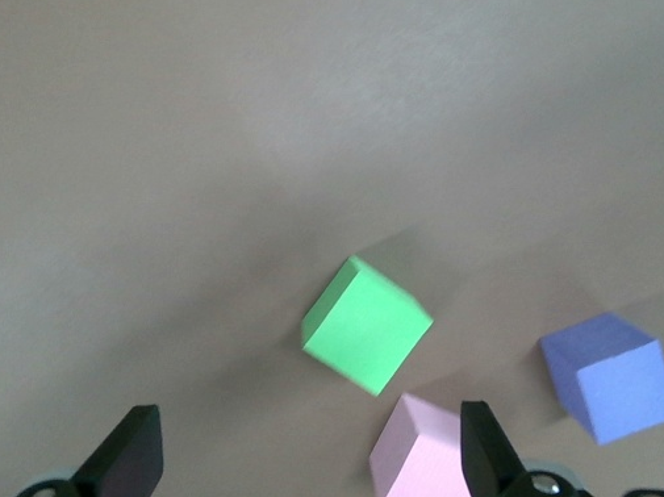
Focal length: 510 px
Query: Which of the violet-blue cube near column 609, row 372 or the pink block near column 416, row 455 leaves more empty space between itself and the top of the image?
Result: the pink block
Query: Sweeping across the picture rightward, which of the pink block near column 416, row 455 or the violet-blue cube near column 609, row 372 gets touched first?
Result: the pink block
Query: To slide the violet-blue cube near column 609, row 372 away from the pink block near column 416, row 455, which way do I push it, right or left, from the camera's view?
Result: right
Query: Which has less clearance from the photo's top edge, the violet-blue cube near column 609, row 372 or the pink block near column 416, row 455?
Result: the violet-blue cube
